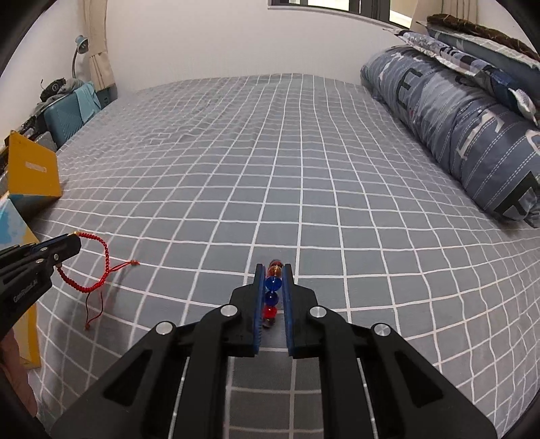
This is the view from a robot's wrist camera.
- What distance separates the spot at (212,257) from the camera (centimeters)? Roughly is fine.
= 21
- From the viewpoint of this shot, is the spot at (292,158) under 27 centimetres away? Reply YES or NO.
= NO
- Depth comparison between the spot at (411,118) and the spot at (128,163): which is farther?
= spot at (411,118)
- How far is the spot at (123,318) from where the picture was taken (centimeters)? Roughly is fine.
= 15
